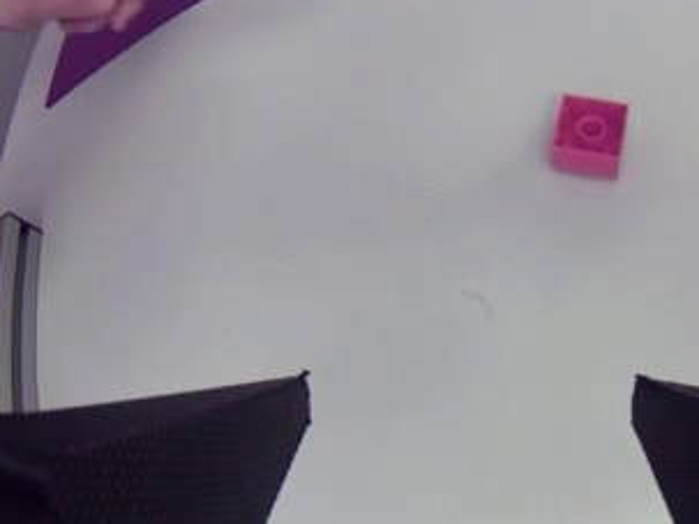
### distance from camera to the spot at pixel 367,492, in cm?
Around 21.7 centimetres.

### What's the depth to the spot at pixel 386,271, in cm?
The camera is 25.1 centimetres from the spot at pixel 386,271.

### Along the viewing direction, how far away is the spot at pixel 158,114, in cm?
The spot at pixel 158,114 sits about 37.3 centimetres away.

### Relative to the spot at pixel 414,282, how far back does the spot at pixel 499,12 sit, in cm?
4.2 centimetres behind.

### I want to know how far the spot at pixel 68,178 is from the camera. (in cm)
The camera is 39.9 centimetres from the spot at pixel 68,178.

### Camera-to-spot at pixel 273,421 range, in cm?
It's about 9.3 centimetres away.

